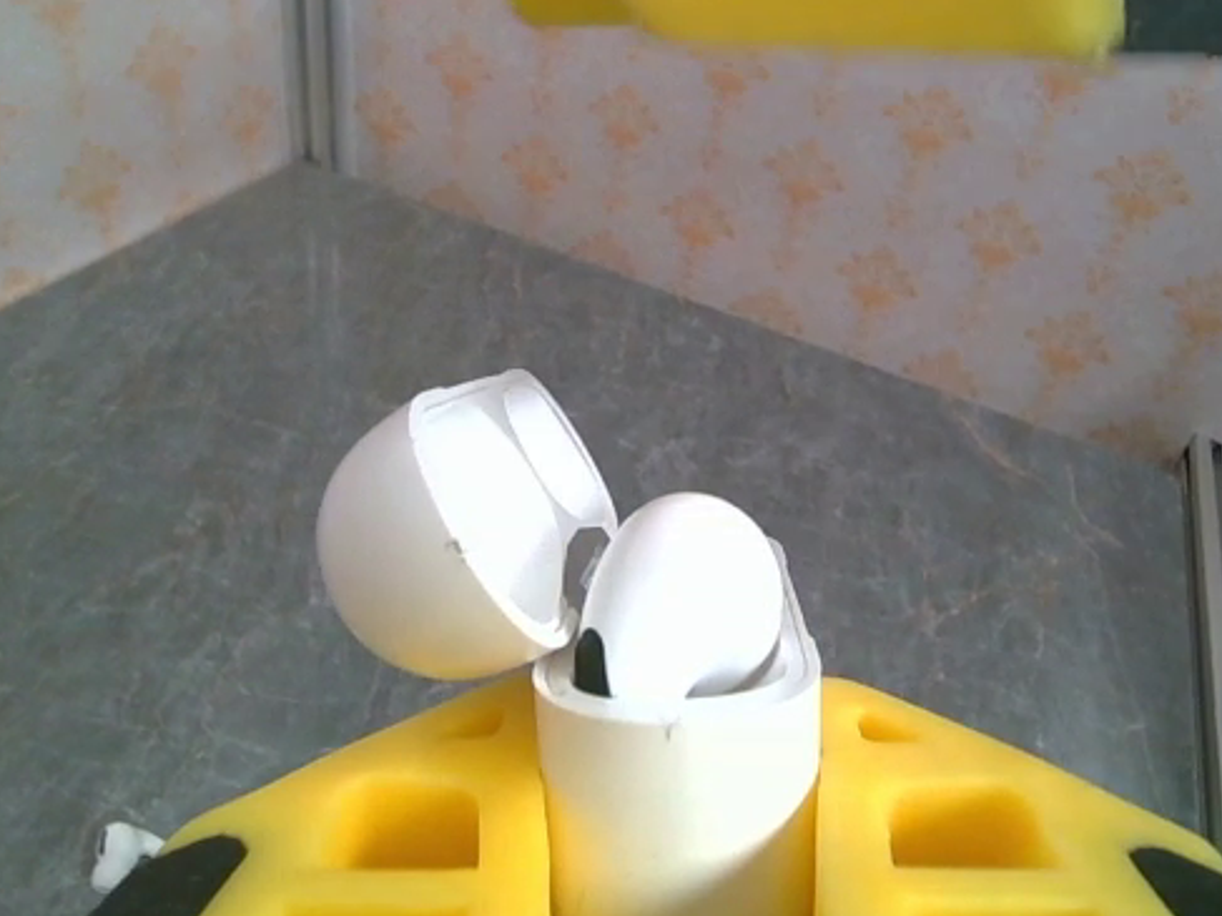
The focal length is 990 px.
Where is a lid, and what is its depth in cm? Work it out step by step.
Position in the image: (457, 505)
Edge pixels: (401, 408), (528, 662)
Apparent size = √((528 - 401)² + (662 - 408)²) = 284 px
Actual size ≈ 2.0 cm
Depth = focal length × actual size / apparent size = 990 × 2.0 / 284 = 7.0 cm
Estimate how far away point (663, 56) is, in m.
0.694
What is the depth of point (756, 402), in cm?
63.6
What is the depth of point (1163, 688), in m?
0.498
